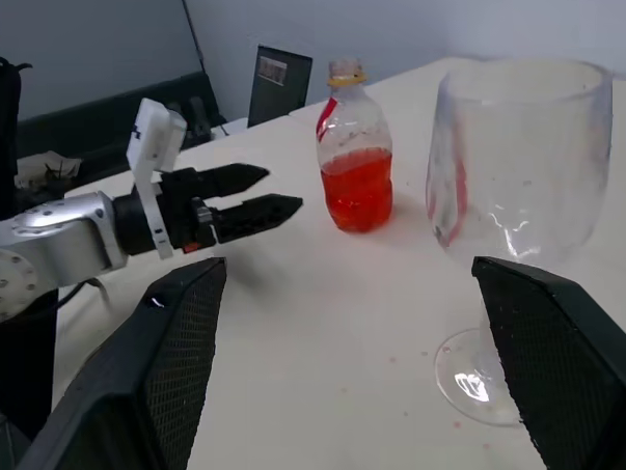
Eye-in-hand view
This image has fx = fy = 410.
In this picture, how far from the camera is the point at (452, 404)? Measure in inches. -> 9 inches
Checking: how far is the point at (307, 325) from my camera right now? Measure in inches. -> 12 inches
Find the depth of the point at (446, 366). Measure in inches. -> 10 inches
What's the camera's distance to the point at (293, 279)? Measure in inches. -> 13 inches
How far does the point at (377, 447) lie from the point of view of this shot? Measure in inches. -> 9 inches
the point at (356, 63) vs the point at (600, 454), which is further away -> the point at (356, 63)
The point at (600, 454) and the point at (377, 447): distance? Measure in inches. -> 7 inches
